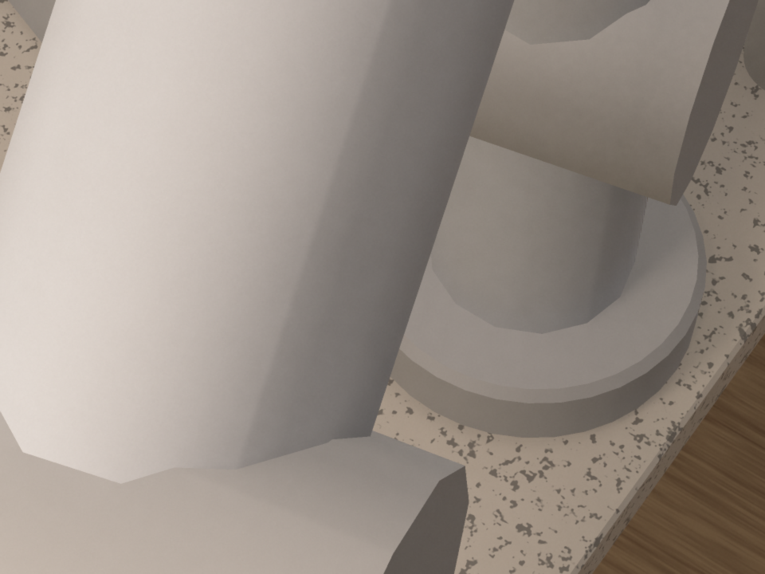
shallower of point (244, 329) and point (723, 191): Point (244, 329)
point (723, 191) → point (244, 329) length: 561 mm
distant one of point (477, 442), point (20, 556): Point (477, 442)
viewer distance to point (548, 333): 805 mm
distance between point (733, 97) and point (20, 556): 627 mm
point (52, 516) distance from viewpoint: 352 mm
